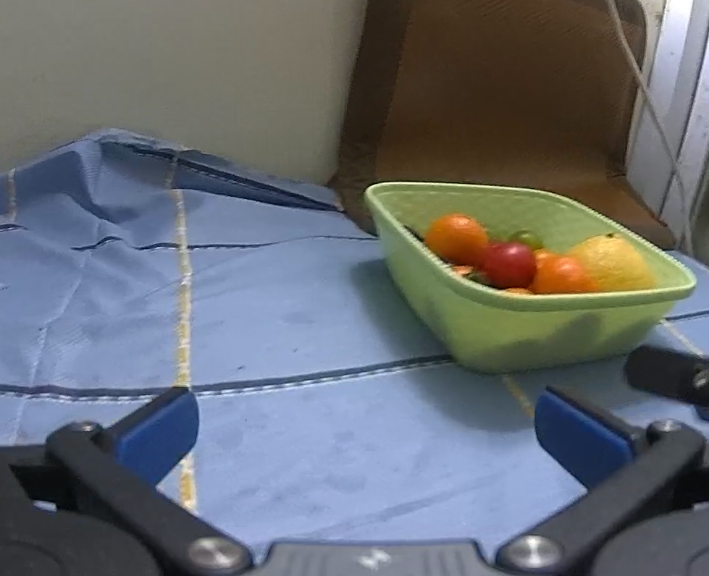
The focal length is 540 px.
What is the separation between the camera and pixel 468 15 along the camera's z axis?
1.457 feet

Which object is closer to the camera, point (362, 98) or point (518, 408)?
point (518, 408)

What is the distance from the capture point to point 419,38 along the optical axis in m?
0.45

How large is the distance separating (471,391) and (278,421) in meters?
0.09

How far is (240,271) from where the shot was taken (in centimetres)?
33.1

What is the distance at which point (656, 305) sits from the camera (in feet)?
0.86

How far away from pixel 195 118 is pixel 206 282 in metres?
0.20

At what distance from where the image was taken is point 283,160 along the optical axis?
1.599ft

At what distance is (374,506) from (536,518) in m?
0.06

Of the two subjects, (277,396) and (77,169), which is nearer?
(277,396)

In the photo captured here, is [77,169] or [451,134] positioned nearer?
[77,169]

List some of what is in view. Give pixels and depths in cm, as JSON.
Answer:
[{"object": "blue cloth", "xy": [71, 291], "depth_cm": 28.1}, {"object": "green basket", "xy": [534, 327], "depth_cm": 24.2}]

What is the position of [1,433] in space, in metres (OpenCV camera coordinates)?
(-0.143, 0.060, 0.179)

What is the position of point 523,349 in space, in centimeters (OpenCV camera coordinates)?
(8.3, 3.0, 25.4)

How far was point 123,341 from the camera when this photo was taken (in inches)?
9.78

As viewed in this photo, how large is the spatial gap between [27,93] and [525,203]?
422mm

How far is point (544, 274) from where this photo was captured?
257 millimetres

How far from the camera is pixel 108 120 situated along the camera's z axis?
41.3cm
